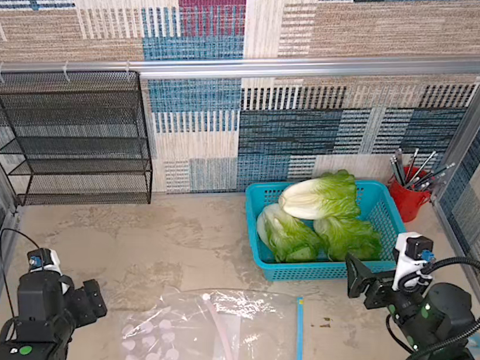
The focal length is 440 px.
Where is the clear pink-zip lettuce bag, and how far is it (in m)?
(185, 346), 0.930 m
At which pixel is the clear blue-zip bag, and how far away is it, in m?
(260, 336), 0.963 m
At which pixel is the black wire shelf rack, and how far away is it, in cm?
(66, 136), 111.3 cm
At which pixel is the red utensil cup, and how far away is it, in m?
(407, 194), 1.088 m
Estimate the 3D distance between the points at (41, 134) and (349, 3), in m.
0.764
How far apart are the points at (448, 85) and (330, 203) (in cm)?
38.8
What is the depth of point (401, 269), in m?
0.701
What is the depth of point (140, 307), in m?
1.015
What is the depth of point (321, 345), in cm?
95.5
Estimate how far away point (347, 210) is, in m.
1.024
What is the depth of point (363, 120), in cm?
110.1
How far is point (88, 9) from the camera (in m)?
0.868
